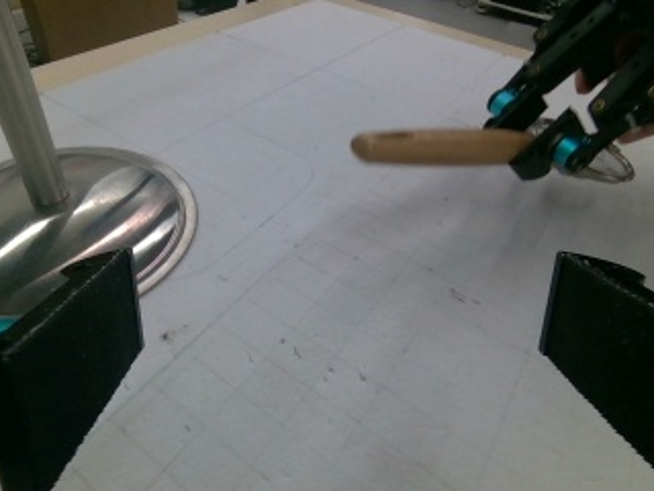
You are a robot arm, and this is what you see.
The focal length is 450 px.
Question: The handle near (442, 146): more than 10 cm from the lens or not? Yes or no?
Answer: Yes

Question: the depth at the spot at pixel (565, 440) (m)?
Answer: Around 0.186 m

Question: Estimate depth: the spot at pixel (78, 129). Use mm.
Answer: Around 301 mm

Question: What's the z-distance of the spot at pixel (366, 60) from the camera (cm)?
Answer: Around 45.6 cm

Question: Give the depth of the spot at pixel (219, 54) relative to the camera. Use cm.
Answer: Around 42.4 cm

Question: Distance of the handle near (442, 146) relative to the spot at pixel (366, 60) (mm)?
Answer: Around 265 mm

